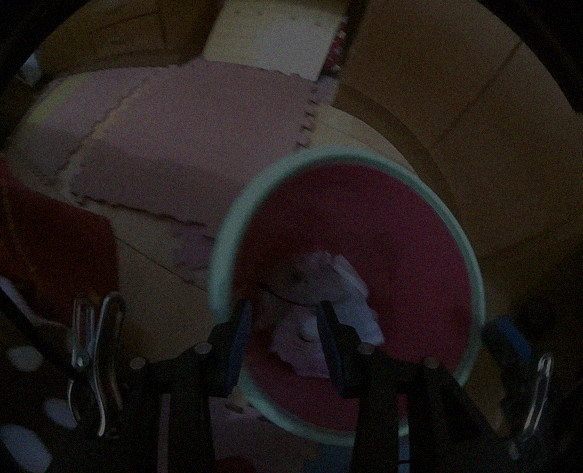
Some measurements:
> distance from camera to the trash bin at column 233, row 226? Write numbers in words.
fourteen centimetres
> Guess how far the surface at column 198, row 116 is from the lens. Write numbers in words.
forty-five centimetres
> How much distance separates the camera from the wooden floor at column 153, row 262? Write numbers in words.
thirty-six centimetres
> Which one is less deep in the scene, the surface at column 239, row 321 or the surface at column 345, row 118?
the surface at column 239, row 321
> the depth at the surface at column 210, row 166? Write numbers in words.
forty-one centimetres
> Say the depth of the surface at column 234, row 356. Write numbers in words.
eight centimetres
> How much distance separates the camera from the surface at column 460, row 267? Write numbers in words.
eighteen centimetres
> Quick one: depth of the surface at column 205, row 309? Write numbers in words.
thirty-five centimetres
